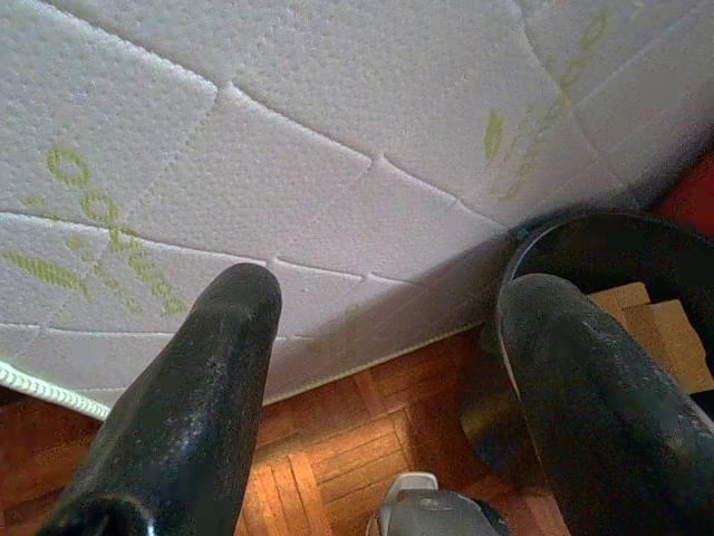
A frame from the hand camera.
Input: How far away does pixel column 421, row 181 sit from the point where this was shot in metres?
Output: 0.318
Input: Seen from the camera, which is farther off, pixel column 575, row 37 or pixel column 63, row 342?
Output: pixel column 63, row 342
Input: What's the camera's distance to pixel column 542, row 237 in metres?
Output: 0.434
